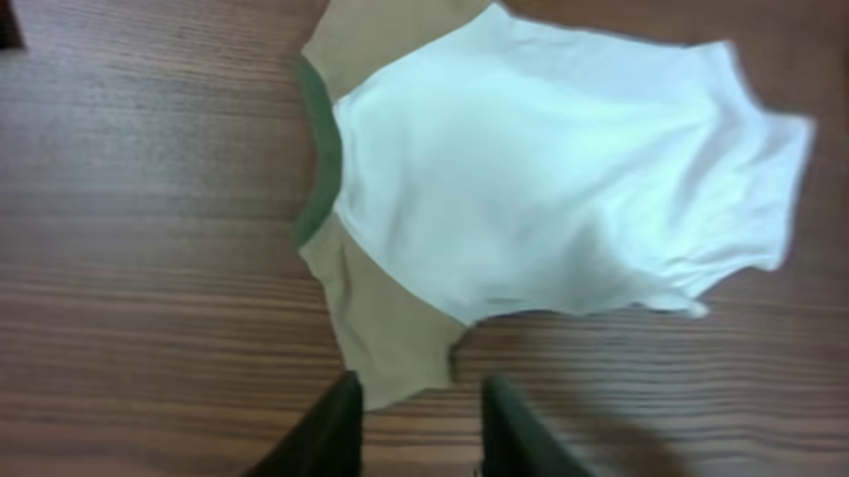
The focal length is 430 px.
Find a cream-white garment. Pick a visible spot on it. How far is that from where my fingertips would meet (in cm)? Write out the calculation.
Where the fingertips would meet: pixel (421, 391), depth: about 9.5 cm
Cream-white garment: pixel (573, 166), depth: about 32.0 cm
Forward = object depth - fingertip depth = 32.0 - 9.5 = 22.5 cm
Right of the fingertips: about 11.1 cm
Down from the fingertips: about -8.8 cm
Distance = sqrt(forward^2 + right^2 + down^2) = sqrt(22.5^2 + 11.1^2 + (-8.8)^2) = 26.6 cm
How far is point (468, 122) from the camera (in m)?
0.301
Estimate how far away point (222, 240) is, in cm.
27.7
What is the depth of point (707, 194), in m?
0.345
